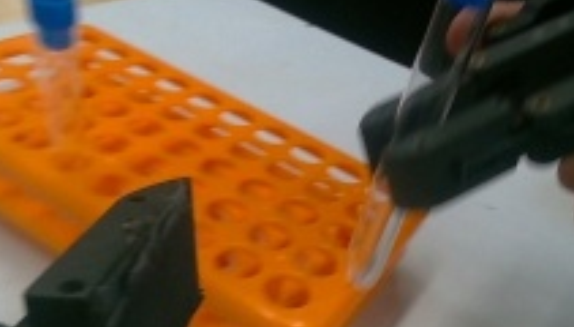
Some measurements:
Operator: What's farther from the viewpoint: the tube at x=420, y=85 or the surface at x=349, y=107?
(A) the tube at x=420, y=85
(B) the surface at x=349, y=107
Robot: (B)
Operator: What's farther from the viewpoint: the surface at x=539, y=66 or the surface at x=493, y=222?
(A) the surface at x=539, y=66
(B) the surface at x=493, y=222
Robot: (B)
Operator: What's farther from the viewpoint: the surface at x=499, y=205 or the surface at x=444, y=42?
(A) the surface at x=499, y=205
(B) the surface at x=444, y=42
Robot: (A)
Operator: What's farther from the viewpoint: the surface at x=72, y=317 or the surface at x=238, y=129?
(A) the surface at x=72, y=317
(B) the surface at x=238, y=129
Robot: (B)
Operator: Find the real distance, not the image one, between the surface at x=539, y=66 and the tube at x=420, y=85.
(A) 49 mm
(B) 29 mm
Robot: (A)
